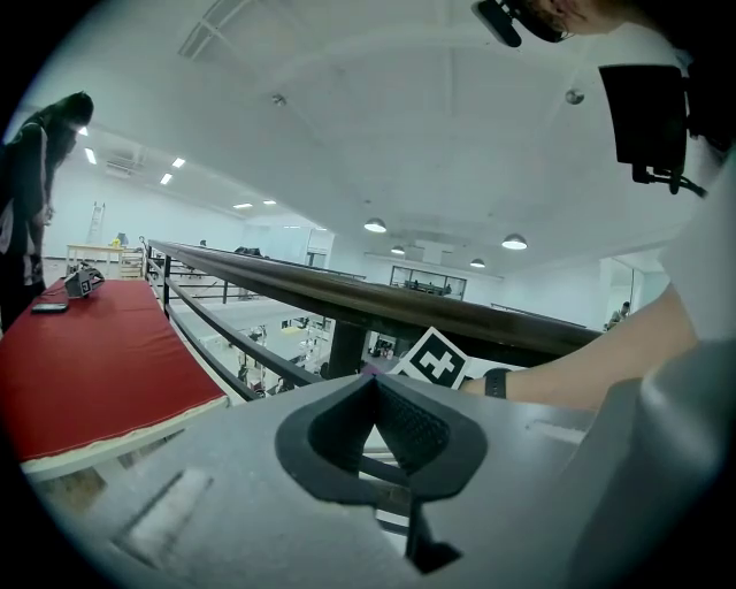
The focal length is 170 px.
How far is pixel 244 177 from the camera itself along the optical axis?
2160 millimetres

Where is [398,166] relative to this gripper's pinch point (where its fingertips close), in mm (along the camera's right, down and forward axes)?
(614, -2759, 3145)

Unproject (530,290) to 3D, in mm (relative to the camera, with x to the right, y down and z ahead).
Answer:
(4686, -20, 3985)

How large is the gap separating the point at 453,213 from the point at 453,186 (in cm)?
116.5

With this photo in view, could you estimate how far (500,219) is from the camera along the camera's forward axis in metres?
3.859

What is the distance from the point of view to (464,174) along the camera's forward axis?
2.937 metres

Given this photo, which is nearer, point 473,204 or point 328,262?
point 473,204

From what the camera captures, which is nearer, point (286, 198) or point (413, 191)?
point (286, 198)

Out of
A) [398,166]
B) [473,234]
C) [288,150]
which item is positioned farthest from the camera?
[473,234]

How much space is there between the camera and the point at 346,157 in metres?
3.212

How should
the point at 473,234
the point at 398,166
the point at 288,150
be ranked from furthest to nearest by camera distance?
the point at 473,234 > the point at 398,166 > the point at 288,150

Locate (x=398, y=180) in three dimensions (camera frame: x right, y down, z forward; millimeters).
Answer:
(692, -2674, 3727)

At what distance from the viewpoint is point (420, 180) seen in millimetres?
3540

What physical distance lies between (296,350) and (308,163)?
184.72 inches

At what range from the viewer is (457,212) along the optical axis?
435.3 centimetres

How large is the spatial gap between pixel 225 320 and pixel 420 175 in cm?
471.5

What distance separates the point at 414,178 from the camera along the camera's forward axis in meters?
3.556

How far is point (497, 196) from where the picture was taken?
123.97 inches

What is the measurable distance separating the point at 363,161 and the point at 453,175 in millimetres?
1957

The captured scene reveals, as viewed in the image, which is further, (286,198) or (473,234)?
(473,234)

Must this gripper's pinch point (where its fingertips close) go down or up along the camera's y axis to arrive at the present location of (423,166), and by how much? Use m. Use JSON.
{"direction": "up", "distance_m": 2.660}

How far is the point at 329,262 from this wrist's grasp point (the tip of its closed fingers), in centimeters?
572.5

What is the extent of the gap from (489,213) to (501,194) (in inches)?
32.91

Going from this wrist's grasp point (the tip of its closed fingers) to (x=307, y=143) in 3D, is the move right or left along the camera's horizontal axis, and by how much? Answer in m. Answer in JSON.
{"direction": "left", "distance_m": 1.243}

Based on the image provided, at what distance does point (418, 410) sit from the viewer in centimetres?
10.3

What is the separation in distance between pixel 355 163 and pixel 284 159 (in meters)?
1.574

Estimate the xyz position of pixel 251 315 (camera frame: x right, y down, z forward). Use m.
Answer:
(-2.117, 0.441, 2.742)
